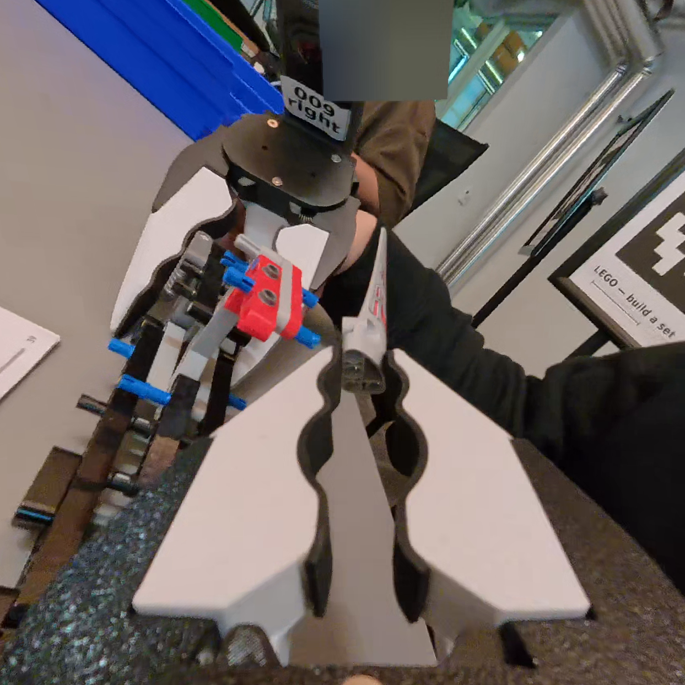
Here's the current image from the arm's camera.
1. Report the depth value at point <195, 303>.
Estimated at 0.5 feet.
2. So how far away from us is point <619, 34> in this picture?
I'd estimate 10.9 feet.
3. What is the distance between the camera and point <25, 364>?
I'd estimate 0.6 feet.
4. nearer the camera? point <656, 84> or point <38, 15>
It's point <38, 15>.
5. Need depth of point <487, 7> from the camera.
Its depth is about 15.4 feet.
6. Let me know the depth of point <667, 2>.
About 11.2 feet.
